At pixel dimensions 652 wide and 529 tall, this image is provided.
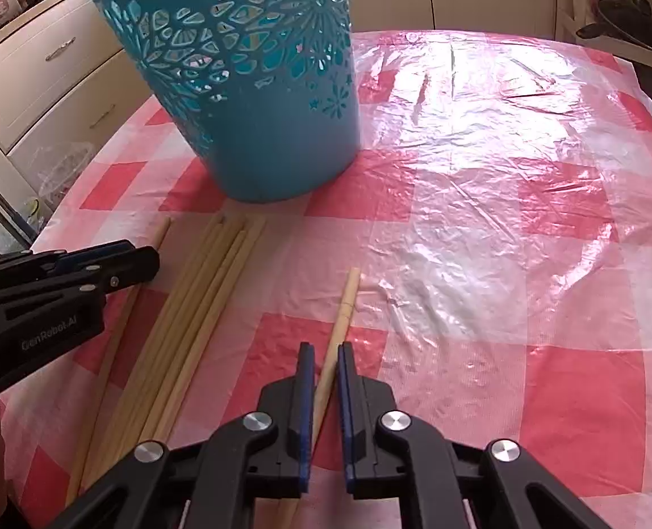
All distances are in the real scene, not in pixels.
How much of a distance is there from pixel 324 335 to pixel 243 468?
0.080 m

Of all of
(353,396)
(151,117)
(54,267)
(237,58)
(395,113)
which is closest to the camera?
(353,396)

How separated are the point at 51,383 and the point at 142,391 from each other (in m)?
0.080

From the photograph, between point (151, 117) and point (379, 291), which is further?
point (151, 117)

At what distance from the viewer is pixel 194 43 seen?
0.111m

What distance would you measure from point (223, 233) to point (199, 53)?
0.331 ft

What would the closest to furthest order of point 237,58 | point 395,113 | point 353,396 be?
point 353,396, point 237,58, point 395,113

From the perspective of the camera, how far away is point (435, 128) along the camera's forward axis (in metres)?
0.202

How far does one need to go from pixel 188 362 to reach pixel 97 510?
0.334 ft

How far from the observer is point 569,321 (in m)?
0.114

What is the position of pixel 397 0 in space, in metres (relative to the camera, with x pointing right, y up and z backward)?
(0.212, 0.785, -0.803)

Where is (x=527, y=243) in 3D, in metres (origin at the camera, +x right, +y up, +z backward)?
(0.092, 0.010, -0.141)

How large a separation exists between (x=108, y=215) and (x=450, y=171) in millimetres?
245

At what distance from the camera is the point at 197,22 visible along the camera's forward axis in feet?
0.337

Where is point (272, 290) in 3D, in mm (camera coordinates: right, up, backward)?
(-24, -12, -159)

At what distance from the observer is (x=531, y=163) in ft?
0.552

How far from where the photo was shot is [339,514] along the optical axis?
0.095 meters

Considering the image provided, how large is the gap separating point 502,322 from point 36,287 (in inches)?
7.28

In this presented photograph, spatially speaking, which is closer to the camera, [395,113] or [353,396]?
[353,396]

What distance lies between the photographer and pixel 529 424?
97mm

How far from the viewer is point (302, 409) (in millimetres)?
87

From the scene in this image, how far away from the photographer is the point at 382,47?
0.294 meters

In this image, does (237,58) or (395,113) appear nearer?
(237,58)
